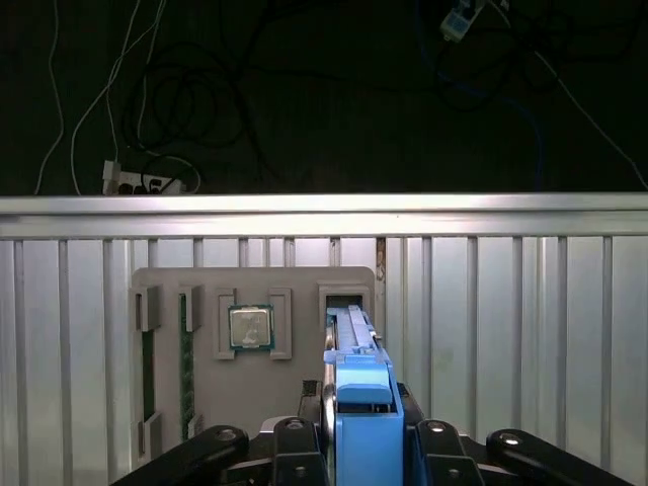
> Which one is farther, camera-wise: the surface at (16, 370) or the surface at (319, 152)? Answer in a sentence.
It would be the surface at (319, 152).
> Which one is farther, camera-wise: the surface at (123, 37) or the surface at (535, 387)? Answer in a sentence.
It would be the surface at (123, 37).
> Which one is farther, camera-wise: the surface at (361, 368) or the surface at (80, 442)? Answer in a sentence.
It would be the surface at (80, 442).
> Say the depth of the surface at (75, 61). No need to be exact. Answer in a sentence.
It's roughly 119 centimetres from the lens.
